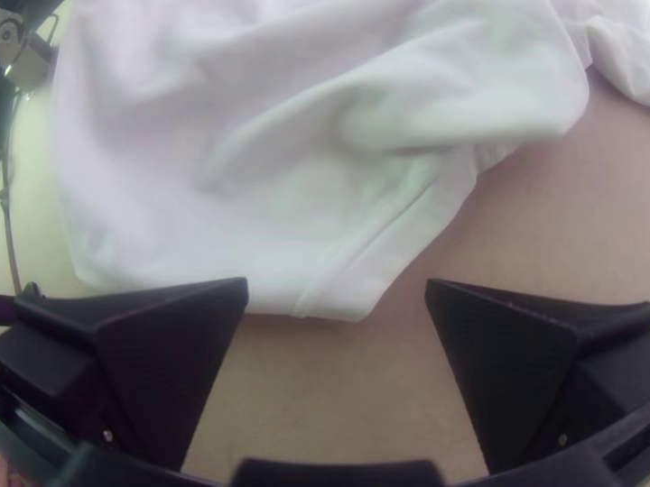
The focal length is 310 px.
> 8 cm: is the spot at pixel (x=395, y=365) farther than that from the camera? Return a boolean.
True
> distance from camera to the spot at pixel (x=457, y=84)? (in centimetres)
Somewhere near 12.3 cm.
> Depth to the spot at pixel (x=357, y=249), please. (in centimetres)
The camera is 12.6 cm from the spot at pixel (x=357, y=249).
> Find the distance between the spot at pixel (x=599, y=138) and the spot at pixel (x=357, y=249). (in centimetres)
I get 18.9 cm.
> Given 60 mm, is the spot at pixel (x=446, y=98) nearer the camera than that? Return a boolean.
False
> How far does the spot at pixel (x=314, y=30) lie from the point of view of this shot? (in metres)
Around 0.139 m.
